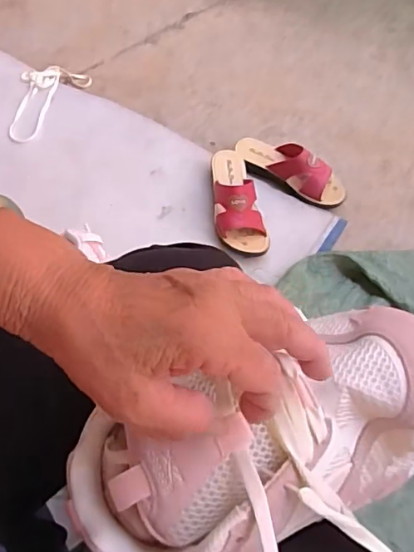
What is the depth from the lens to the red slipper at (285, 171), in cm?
98.2
